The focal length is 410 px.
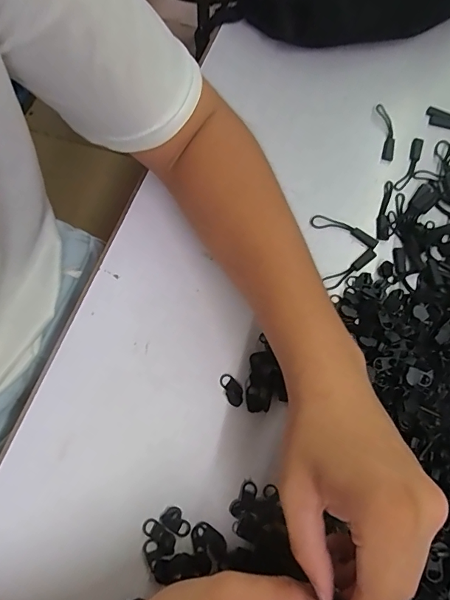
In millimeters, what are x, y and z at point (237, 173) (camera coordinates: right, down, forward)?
(9, -86, 282)

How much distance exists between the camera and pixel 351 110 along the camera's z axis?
417 mm

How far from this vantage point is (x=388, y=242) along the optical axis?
36.4 cm

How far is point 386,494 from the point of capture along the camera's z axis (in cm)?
17.8

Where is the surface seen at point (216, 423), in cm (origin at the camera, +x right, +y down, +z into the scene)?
(-0.6, 9.2, 31.0)

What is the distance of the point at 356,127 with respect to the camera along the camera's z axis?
417 millimetres

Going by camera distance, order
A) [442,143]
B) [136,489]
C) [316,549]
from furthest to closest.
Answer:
[442,143] > [136,489] > [316,549]

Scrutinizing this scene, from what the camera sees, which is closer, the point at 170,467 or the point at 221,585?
the point at 221,585

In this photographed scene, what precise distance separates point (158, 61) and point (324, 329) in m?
0.190

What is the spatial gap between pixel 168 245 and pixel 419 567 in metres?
0.271

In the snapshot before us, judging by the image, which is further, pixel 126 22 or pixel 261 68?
pixel 261 68

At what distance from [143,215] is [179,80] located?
0.119 meters

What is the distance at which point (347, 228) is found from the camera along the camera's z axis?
1.198 ft

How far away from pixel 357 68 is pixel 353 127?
6.7cm

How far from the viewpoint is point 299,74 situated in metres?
0.422

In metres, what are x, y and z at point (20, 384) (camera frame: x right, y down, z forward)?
(-0.184, 0.076, 0.373)

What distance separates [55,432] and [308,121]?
0.367 metres

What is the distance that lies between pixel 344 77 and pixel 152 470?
41.2 cm

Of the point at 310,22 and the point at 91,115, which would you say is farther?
the point at 310,22

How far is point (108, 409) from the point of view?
308mm

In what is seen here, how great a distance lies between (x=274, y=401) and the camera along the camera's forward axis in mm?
313

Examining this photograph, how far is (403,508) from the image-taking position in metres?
0.175

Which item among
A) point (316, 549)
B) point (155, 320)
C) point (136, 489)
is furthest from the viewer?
point (155, 320)
